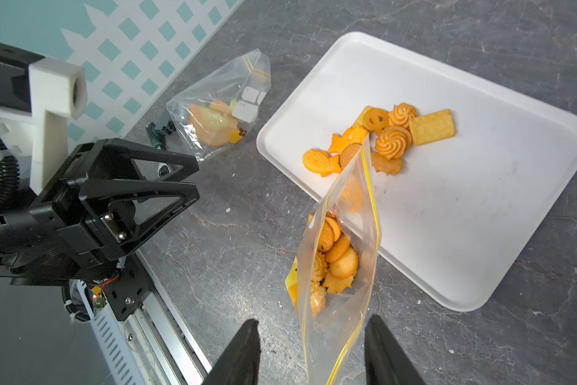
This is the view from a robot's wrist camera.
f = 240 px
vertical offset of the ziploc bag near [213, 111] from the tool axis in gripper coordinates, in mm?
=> Move 38 mm up.
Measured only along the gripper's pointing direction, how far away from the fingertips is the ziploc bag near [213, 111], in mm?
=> It's 335 mm.
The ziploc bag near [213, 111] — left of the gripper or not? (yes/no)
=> yes
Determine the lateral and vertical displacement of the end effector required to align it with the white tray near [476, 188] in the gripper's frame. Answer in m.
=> Go 0.212 m right and 0.034 m down.
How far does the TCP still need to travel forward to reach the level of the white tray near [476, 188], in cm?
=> 21.9 cm in the pointing direction.
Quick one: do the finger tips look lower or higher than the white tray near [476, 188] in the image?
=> The finger tips are lower in the image.
